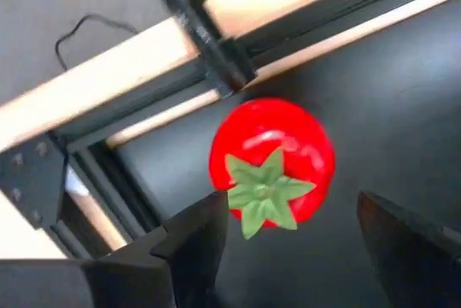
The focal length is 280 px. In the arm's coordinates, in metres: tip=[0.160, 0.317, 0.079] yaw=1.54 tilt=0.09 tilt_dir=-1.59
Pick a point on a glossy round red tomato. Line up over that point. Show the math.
Glossy round red tomato: pixel (271, 167)
Going straight down, the gripper lands at: (297, 191)
Error right in the image ~ -0.011 m
Error up in the image ~ 0.010 m
Image right, in the arm's axes = (cos(yaw), sin(yaw)) = (cos(1.54), sin(1.54)) = (0.031, 1.000)
Image up, in the arm's axes = (-sin(yaw), cos(yaw)) = (-1.000, 0.031)
Move = error right * image right + error up * image up = -0.011 * (0.031, 1.000) + 0.010 * (-1.000, 0.031) = (-0.010, -0.011) m
Goal = tip + move = (0.160, 0.317) + (-0.010, -0.011) = (0.150, 0.306) m
Length of the move = sqrt((-0.010)**2 + (-0.011)**2) = 0.015 m
Lined up before the move (within 0.02 m)? 0.015 < 0.02, so yes
